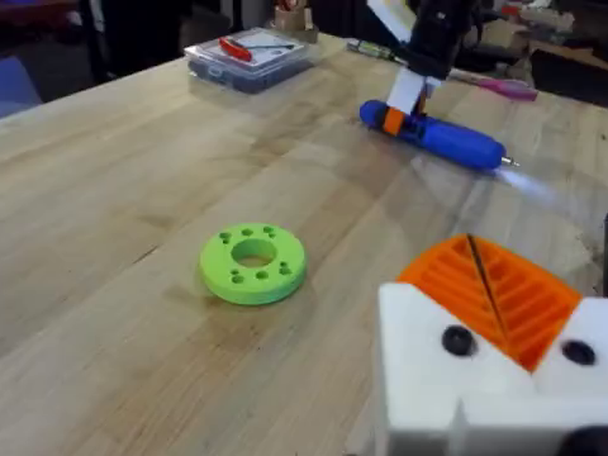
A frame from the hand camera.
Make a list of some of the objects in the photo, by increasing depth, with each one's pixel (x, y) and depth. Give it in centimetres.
green round disc: [250, 264], 40.7 cm
clear plastic box: [267, 67], 71.2 cm

